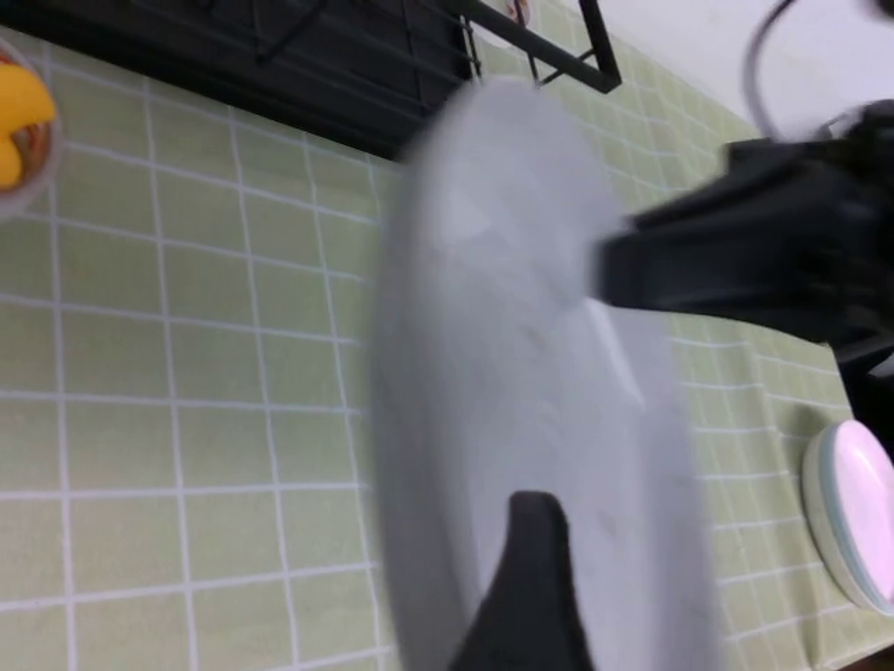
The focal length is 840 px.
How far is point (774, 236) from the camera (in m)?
0.266
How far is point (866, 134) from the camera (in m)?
0.267
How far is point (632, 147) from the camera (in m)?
0.867
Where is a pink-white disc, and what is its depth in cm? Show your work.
Pixel: (859, 510)
Edge pixels: (847, 421), (847, 597)
Span in the image = 597 - 421 = 176 px
Actual span ≈ 18.0 cm
Distance = focal length * actual span / span in the image = 840 * 18.0 / 176 = 85.9 cm
